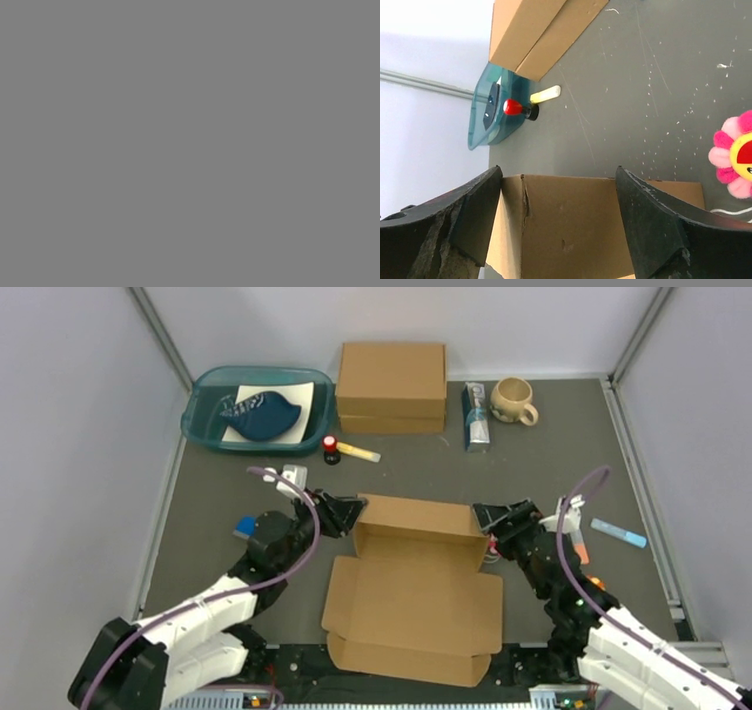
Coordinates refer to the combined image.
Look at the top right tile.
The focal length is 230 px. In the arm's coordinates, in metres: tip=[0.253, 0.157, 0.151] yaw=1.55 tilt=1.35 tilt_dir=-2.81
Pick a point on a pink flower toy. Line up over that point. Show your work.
Pink flower toy: pixel (734, 154)
Where the gripper would land: (684, 184)
Gap right in the picture ≈ 0.055 m
Gap up in the picture ≈ 0.018 m
Picture right, in the arm's axes = (cos(yaw), sin(yaw)) = (cos(1.55), sin(1.55)) = (0.021, 1.000)
Picture up, in the arm's axes = (-sin(yaw), cos(yaw)) = (-1.000, 0.021)
Move = gap right · picture right + gap up · picture up = 0.055 · (0.021, 1.000) + 0.018 · (-1.000, 0.021) = (-0.017, 0.055) m
New position = tip + move = (0.253, 0.157) + (-0.017, 0.055) = (0.236, 0.212) m
Length of the move = √((-0.017)² + 0.055²) = 0.058 m
Lined up before the move (within 0.02 m)? 0.058 ≥ 0.02, so no
